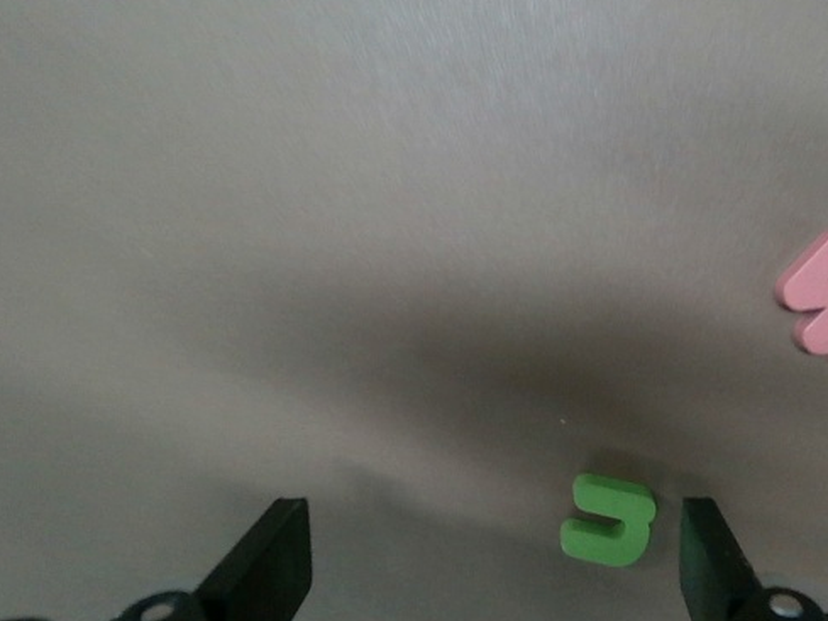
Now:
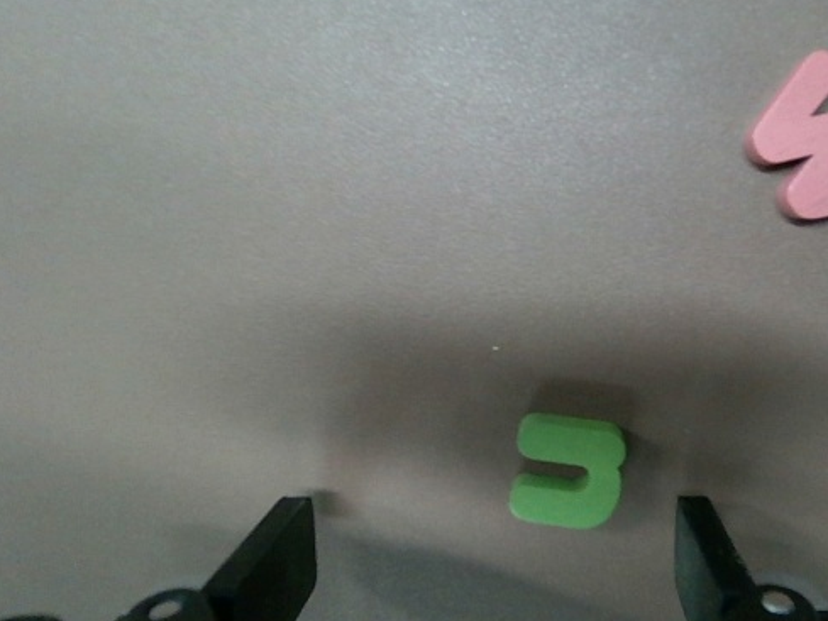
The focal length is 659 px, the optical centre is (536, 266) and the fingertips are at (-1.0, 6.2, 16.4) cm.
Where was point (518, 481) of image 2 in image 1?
[568, 524]
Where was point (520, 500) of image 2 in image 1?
[569, 540]
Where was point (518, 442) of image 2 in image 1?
[573, 495]
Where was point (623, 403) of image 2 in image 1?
[655, 471]
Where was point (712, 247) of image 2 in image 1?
[738, 361]
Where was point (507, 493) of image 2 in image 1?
[557, 531]
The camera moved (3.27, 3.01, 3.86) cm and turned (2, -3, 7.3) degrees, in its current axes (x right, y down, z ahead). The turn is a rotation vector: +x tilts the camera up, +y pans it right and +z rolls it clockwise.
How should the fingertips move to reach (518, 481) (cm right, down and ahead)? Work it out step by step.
Match in image 1: (568, 524)
Lens distortion: small
With the camera's turn undone = (568, 524) rotated by (-2, 3, -7.3) degrees = (638, 544)
Parallax in x = 638 - 518 = 120 px
Pixels from centre = 638 - 536 = 102 px
Depth = (focal length * move right - pixels from centre * move ahead) / parallax = (659 * 3.27 - 102 * 3.86) / 120 = (2154.93 - 393.72) / 120 = 1761.21 / 120 = 14.7 cm
Right of the camera = (x - centre x) * depth / focal length = (518 - 536) * 14.7 / 659 = -0.4 cm
Down from the camera = (y - centre y) * depth / focal length = (481 - 266) * 14.7 / 659 = 4.8 cm
From the fingertips = (right, down, depth) - fingertips = (-0.4, 4.8, 14.7) - (-1.0, 6.2, 16.4) = (0.6, -1.4, -1.7) cm
Between the fingers? maybe
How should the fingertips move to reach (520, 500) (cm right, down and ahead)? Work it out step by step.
Match in image 1: (569, 540)
Lens distortion: small
With the camera's turn undone = (569, 540) rotated by (-2, 3, -7.3) degrees = (641, 560)
Parallax in x = 641 - 520 = 121 px
Pixels from centre = 641 - 536 = 105 px
Depth = (focal length * move right - pixels from centre * move ahead) / parallax = (659 * 3.27 - 105 * 3.86) / 121 = (2154.93 - 405.3) / 121 = 1749.63 / 121 = 14.5 cm
Right of the camera = (x - centre x) * depth / focal length = (520 - 536) * 14.5 / 659 = -0.4 cm
Down from the camera = (y - centre y) * depth / focal length = (500 - 266) * 14.5 / 659 = 5.1 cm
From the fingertips = (right, down, depth) - fingertips = (-0.4, 5.1, 14.5) - (-1.0, 6.2, 16.4) = (0.6, -1.1, -1.9) cm
Between the fingers? maybe
